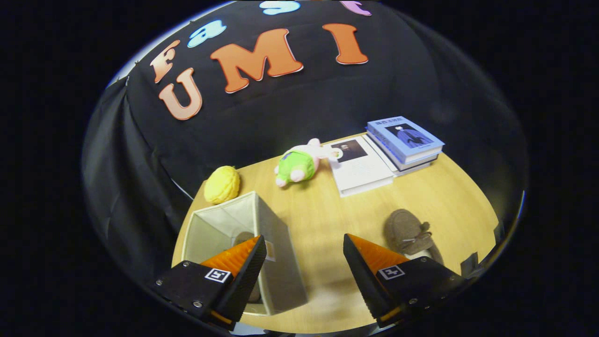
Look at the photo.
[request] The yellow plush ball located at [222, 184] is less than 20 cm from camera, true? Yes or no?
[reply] No.
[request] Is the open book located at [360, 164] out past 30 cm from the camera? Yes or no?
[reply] Yes.
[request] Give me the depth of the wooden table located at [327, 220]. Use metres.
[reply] Estimated at 0.375 m.
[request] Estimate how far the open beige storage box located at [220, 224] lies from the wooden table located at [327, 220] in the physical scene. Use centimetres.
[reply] Close to 28.1 cm.
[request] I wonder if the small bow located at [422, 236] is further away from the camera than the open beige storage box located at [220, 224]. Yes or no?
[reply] No.
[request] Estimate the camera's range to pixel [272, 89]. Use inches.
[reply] Its depth is about 22.5 in.
